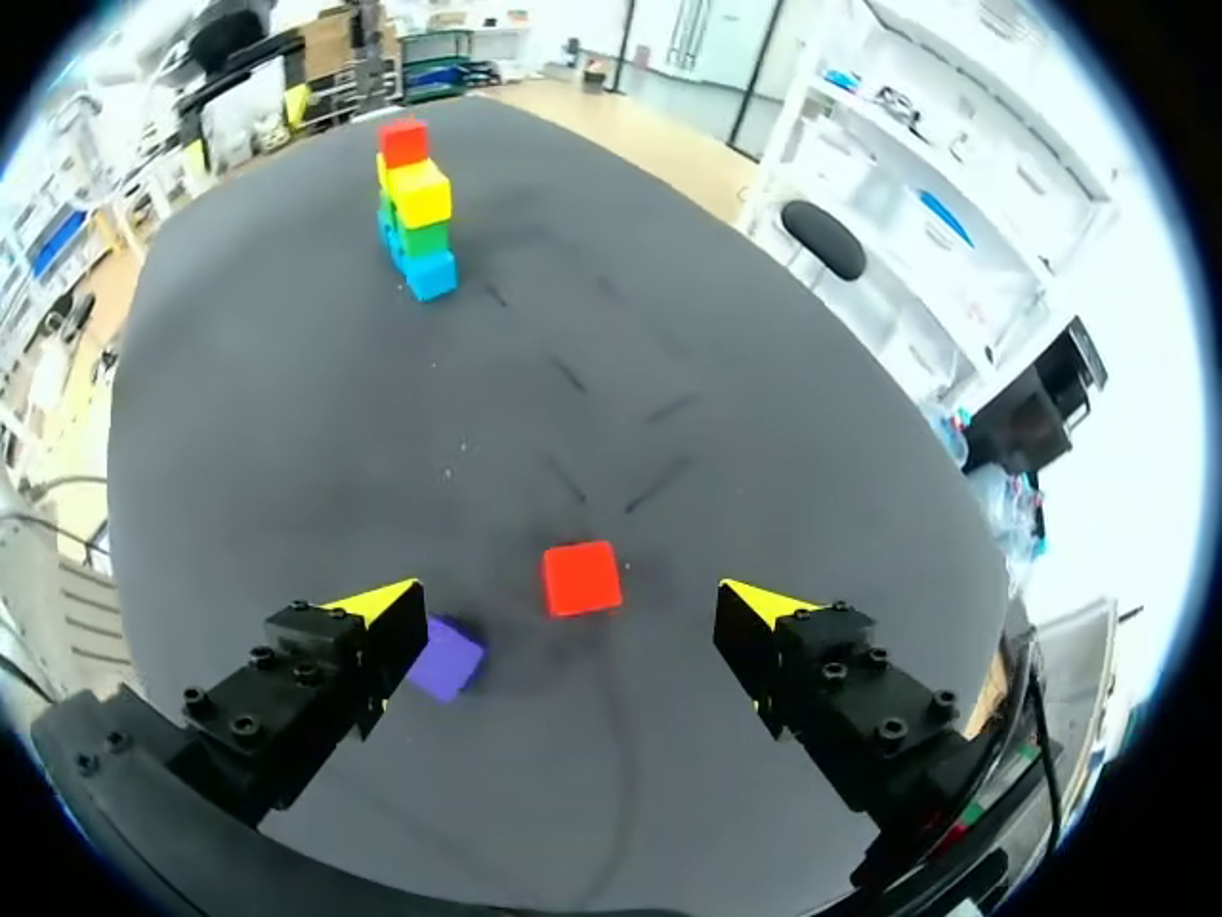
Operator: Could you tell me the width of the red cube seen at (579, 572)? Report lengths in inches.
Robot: About 1.2 in
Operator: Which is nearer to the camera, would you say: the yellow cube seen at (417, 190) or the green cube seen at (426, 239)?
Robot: The yellow cube
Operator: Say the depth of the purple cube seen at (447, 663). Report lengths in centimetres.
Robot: About 14.1 cm
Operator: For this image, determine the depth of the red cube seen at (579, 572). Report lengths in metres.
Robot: About 0.169 m
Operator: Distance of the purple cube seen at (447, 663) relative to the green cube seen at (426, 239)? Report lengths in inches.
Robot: About 10.1 in
